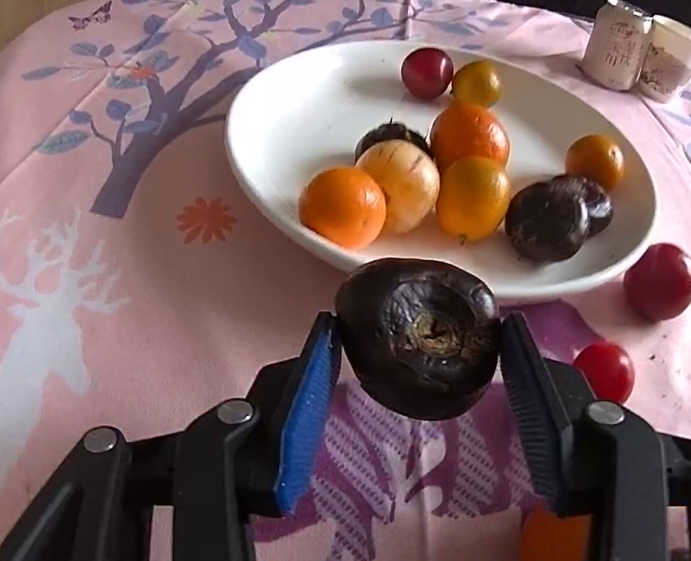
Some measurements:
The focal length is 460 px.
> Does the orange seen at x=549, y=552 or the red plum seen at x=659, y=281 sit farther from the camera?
The red plum
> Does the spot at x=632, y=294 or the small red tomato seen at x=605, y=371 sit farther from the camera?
The spot at x=632, y=294
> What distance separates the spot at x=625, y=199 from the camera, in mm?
Approximately 232 millimeters
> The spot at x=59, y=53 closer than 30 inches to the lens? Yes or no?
Yes
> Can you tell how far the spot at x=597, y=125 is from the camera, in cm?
Approximately 27.8 centimeters
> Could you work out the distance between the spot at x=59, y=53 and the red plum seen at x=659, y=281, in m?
Approximately 0.524 meters
